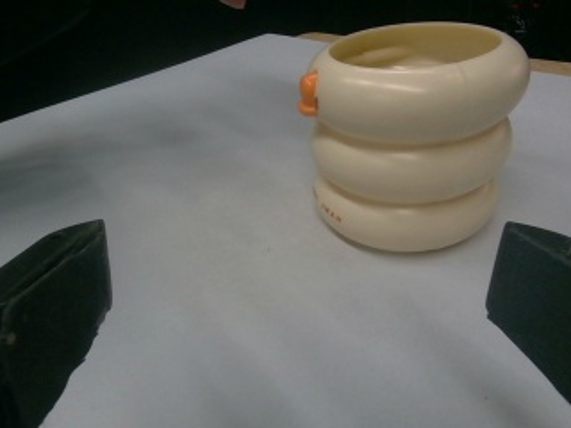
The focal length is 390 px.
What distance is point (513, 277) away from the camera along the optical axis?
8.5 centimetres

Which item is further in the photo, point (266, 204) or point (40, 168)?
point (40, 168)

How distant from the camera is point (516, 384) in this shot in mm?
157

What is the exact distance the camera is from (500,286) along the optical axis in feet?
0.29

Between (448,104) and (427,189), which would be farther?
(427,189)

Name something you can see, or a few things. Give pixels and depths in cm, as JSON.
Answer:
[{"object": "small orange knob", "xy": [309, 91], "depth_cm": 18.9}]

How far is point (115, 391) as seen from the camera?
169 millimetres

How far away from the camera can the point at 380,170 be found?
18.6 cm

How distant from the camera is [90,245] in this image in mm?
76

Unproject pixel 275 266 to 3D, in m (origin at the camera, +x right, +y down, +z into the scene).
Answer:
(-0.006, 0.030, 0.222)

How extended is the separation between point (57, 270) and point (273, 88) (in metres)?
0.42

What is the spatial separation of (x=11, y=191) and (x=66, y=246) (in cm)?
33.2

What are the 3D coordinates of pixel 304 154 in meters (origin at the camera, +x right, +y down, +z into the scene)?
(0.015, -0.049, 0.322)

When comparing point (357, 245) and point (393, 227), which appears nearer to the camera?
point (393, 227)

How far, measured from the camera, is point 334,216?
221mm

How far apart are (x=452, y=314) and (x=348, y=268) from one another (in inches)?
2.16

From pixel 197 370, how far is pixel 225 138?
0.781 ft

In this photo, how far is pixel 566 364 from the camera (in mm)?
76
